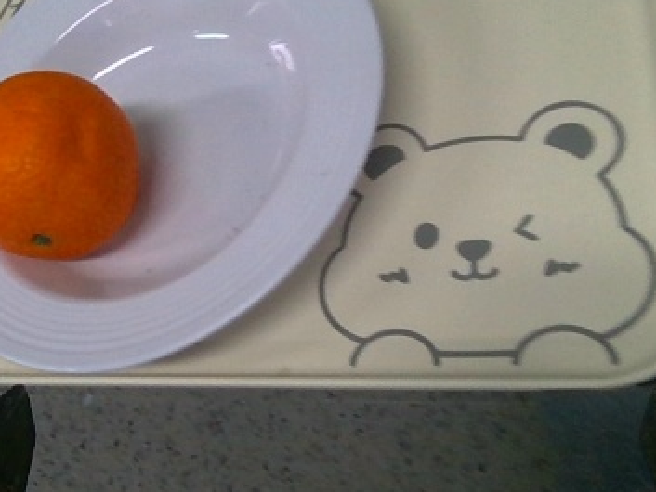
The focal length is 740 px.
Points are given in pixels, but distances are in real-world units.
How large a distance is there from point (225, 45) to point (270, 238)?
0.133m

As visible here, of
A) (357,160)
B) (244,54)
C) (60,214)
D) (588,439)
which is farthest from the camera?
(244,54)

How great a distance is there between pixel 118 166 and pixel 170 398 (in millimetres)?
95

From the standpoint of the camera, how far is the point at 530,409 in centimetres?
24.3

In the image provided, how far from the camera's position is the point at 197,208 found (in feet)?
1.043

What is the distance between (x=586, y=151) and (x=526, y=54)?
0.051m

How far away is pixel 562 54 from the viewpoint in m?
0.293

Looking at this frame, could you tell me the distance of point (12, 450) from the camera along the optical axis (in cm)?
9.0

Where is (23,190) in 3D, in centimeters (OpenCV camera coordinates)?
(-11.5, -2.1, 27.0)

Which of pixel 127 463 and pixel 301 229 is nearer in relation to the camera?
pixel 301 229

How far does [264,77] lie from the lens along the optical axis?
1.101ft

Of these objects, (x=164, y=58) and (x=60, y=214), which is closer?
(x=60, y=214)

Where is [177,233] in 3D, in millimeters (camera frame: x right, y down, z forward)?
(-65, -6, 316)

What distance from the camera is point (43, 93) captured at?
27.9cm

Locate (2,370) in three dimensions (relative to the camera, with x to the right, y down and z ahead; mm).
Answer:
(-143, 55, 314)

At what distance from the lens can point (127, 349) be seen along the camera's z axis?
262mm

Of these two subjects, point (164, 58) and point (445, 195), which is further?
point (164, 58)

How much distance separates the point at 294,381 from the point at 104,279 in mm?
101

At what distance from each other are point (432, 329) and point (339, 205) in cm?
5.4

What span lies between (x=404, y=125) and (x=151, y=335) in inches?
5.14

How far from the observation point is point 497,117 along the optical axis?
29.0cm

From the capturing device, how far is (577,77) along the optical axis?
0.286m

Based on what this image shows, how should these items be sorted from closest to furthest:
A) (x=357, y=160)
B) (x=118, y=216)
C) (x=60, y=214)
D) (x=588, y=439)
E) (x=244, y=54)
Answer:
(x=588, y=439), (x=357, y=160), (x=60, y=214), (x=118, y=216), (x=244, y=54)
